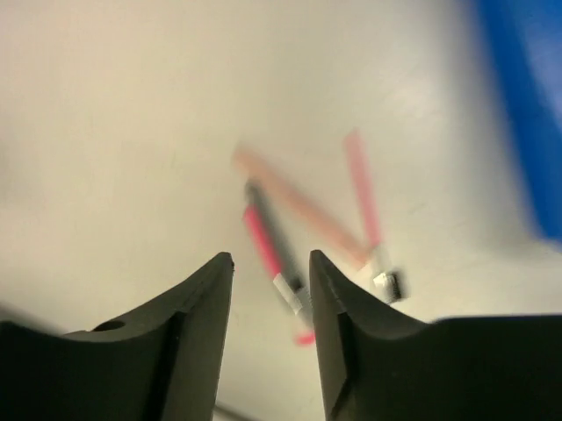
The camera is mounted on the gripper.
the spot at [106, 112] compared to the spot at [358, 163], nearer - The spot at [358, 163].
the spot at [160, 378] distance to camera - 6.3cm.
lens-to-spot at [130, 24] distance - 27.9cm.
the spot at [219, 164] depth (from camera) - 28.5cm.
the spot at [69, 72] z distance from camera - 30.1cm.
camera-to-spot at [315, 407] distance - 30.9cm.
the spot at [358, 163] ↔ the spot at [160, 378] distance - 22.2cm.
